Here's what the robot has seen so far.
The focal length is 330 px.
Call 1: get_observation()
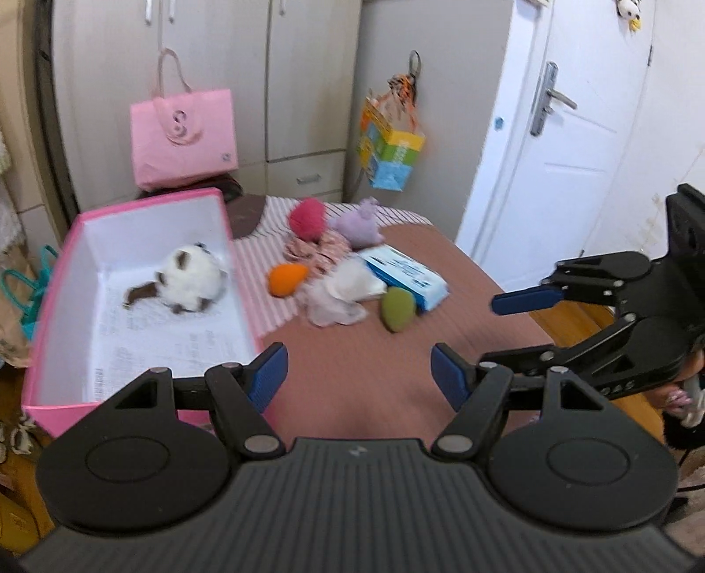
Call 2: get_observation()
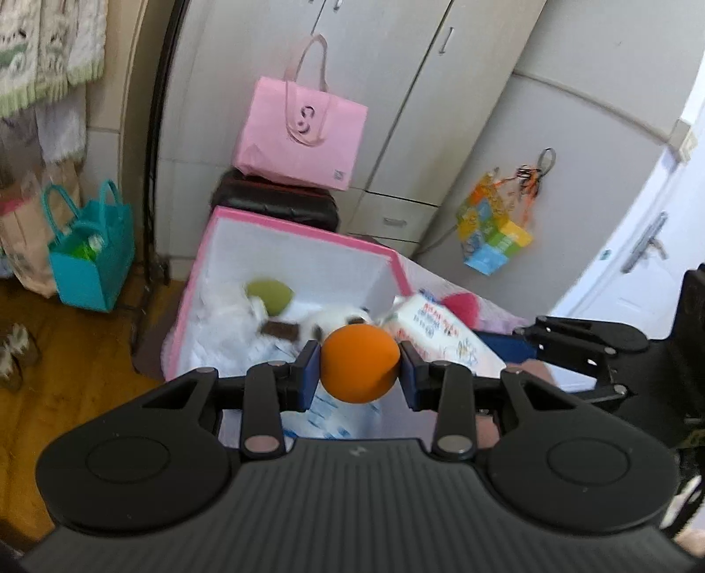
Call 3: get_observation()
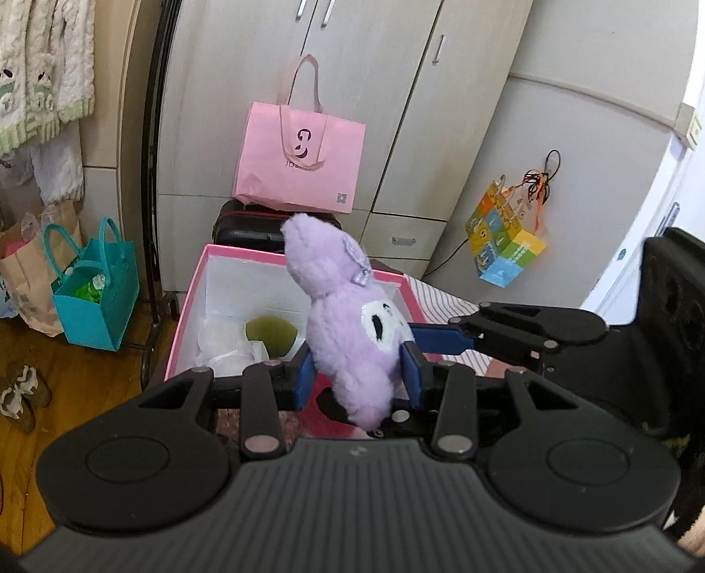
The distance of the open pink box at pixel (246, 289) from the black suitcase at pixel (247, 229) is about 51.8 cm.
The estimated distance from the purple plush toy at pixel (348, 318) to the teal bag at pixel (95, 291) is 91.5 cm.
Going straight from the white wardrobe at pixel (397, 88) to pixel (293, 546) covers 102.7 cm.
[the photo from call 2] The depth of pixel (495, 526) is 3.8 cm.
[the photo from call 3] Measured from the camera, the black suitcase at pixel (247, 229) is 79.1 cm away.
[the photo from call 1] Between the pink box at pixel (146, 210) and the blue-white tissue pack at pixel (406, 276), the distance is 35.3 cm.
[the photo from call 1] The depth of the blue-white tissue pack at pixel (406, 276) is 42.4 cm.
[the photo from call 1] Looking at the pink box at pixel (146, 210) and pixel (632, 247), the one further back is pixel (632, 247).
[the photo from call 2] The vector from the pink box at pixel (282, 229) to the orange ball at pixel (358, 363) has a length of 22.9 cm.
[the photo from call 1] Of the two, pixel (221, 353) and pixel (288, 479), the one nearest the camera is pixel (288, 479).
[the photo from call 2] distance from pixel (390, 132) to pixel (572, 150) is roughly 58.1 cm
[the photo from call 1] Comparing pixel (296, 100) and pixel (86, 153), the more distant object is pixel (296, 100).
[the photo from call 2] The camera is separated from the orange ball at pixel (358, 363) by 13.1 cm.
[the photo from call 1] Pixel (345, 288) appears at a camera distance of 36.9 cm.
